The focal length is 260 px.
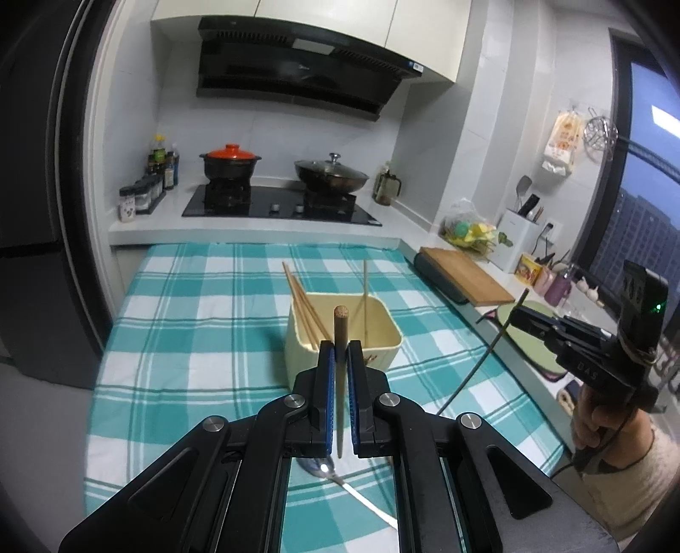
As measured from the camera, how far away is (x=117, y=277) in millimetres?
645

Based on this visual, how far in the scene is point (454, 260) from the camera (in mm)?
847

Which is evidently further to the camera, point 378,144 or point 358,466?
point 378,144

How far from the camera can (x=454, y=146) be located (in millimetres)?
935

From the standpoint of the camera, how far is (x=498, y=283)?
2.529 ft

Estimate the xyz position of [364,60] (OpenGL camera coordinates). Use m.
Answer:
(0.110, 0.896, -0.781)

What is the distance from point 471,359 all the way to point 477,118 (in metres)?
0.977

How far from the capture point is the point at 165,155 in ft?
2.820

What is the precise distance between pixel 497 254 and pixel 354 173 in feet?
2.300

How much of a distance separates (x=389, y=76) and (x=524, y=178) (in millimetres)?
760

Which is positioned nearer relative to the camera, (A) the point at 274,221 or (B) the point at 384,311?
(B) the point at 384,311

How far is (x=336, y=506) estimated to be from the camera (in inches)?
9.85

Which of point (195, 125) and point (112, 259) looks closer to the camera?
point (112, 259)

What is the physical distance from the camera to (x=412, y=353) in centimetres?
53.7

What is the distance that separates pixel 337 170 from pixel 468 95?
2.228ft

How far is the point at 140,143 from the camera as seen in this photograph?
0.708m

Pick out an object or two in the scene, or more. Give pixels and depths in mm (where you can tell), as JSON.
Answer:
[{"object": "metal spoon", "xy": [323, 468], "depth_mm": 288}, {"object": "cream utensil box", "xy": [298, 362], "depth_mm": 356}, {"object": "teal checked cloth", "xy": [191, 332], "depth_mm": 449}, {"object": "lidded wok", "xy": [332, 172], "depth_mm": 939}, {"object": "red-lidded pot", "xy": [230, 160], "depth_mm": 813}, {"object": "wooden chopstick", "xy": [341, 328]}]

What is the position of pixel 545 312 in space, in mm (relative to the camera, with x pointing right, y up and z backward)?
(743, -108, -715)
